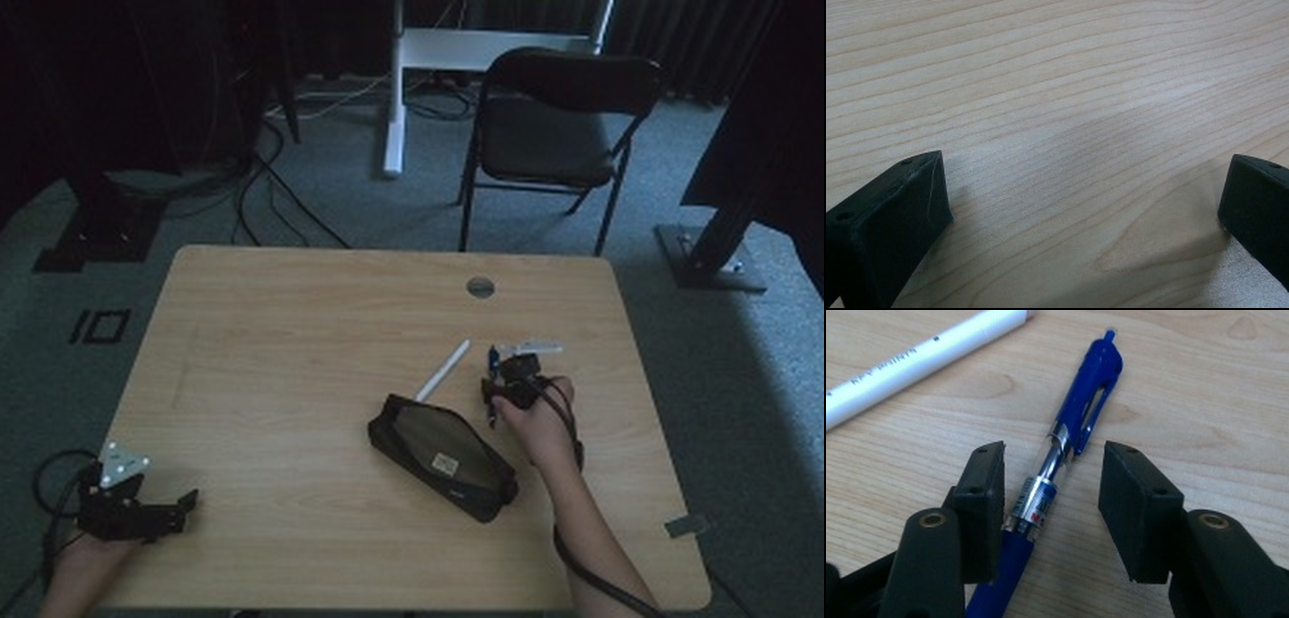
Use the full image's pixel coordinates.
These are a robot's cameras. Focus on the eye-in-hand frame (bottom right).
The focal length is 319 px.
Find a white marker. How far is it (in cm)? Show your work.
Pixel: (871, 374)
Opposite edges: (864, 372), (879, 401)
Size in the image = sqrt((879 - 864)^2 + (401 - 372)^2) = 33 px
Physical size: about 1.2 cm
Distance from the camera = focal length * physical size / size in the image = 319 * 1.2 / 33 = 11.6 cm
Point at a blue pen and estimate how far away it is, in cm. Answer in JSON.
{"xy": [1056, 473], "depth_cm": 10.9}
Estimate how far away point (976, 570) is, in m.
0.07
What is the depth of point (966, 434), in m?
0.13
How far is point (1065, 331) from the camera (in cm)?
14.6
